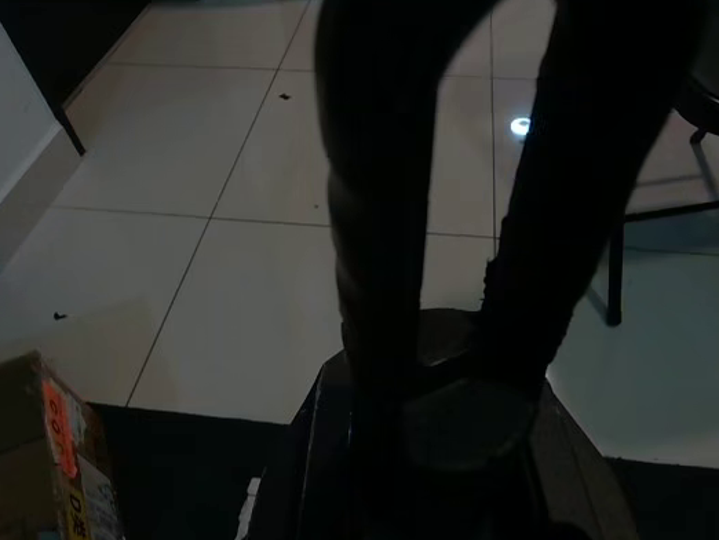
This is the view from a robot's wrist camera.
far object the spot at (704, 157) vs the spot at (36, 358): spot at (704, 157)
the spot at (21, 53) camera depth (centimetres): 104.3
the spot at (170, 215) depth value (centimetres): 110.0
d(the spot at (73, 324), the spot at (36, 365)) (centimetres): 27.8
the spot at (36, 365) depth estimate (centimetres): 68.4
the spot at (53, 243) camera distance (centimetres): 106.7
